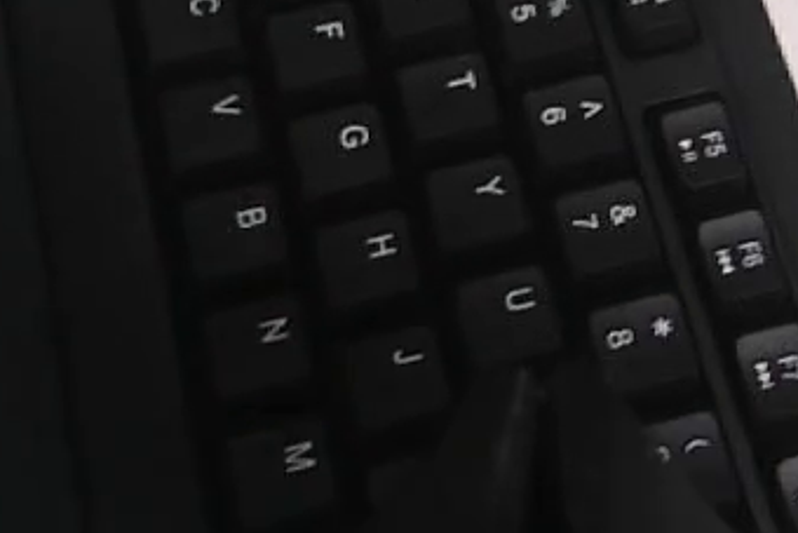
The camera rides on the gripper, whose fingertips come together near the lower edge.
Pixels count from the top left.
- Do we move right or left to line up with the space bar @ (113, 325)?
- I'd say left.
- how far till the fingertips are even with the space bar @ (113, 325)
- 0.06 m.
